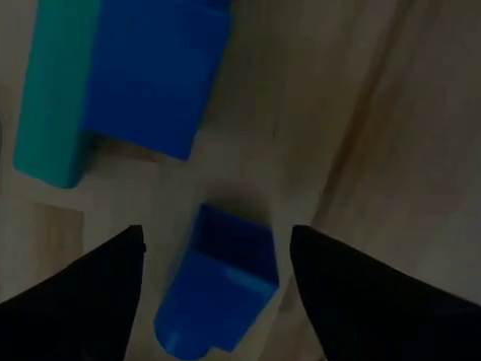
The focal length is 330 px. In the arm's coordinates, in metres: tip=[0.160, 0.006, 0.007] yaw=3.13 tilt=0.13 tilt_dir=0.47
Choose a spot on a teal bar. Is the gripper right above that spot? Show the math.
Teal bar: pixel (54, 101)
Spot straight below the gripper: (223, 242)
Error right in the picture ~ -0.052 m
Error up in the picture ~ 0.045 m
Picture right, in the arm's axes = (cos(yaw), sin(yaw)) = (cos(3.13), sin(3.13)) = (-1.000, 0.012)
Picture up, in the arm's axes = (-sin(yaw), cos(yaw)) = (-0.012, -1.000)
Move = error right * picture right + error up * picture up = -0.052 * (-1.000, 0.012) + 0.045 * (-0.012, -1.000) = (0.051, -0.046) m
Goal = tip + move = (0.160, 0.006) + (0.051, -0.046) = (0.211, -0.040) m
Length of the move = sqrt(0.051**2 + (-0.046)**2) = 0.069 m
Lined up (within 0.02 m)? 0.069 >= 0.02, so no
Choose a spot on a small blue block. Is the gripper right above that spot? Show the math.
Small blue block: pixel (215, 284)
Spot straight below the gripper: (223, 242)
Error right in the picture ~ -0.002 m
Error up in the picture ~ -0.008 m
Picture right, in the arm's axes = (cos(yaw), sin(yaw)) = (cos(3.13), sin(3.13)) = (-1.000, 0.012)
Picture up, in the arm's axes = (-sin(yaw), cos(yaw)) = (-0.012, -1.000)
Move = error right * picture right + error up * picture up = -0.002 * (-1.000, 0.012) + (-0.008) * (-0.012, -1.000) = (0.002, 0.008) m
Goal = tip + move = (0.160, 0.006) + (0.002, 0.008) = (0.162, 0.014) m
Length of the move = sqrt(0.002**2 + 0.008**2) = 0.008 m
Lined up (within 0.02 m)? 0.008 < 0.02, so yes
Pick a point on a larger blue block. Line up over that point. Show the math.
Larger blue block: pixel (155, 75)
Spot straight below the gripper: (223, 242)
Error right in the picture ~ -0.017 m
Error up in the picture ~ 0.054 m
Picture right, in the arm's axes = (cos(yaw), sin(yaw)) = (cos(3.13), sin(3.13)) = (-1.000, 0.012)
Picture up, in the arm's axes = (-sin(yaw), cos(yaw)) = (-0.012, -1.000)
Move = error right * picture right + error up * picture up = -0.017 * (-1.000, 0.012) + 0.054 * (-0.012, -1.000) = (0.016, -0.054) m
Goal = tip + move = (0.160, 0.006) + (0.016, -0.054) = (0.176, -0.048) m
Length of the move = sqrt(0.016**2 + (-0.054)**2) = 0.056 m
Already lined up (within 0.02 m)? 0.056 >= 0.02, so no
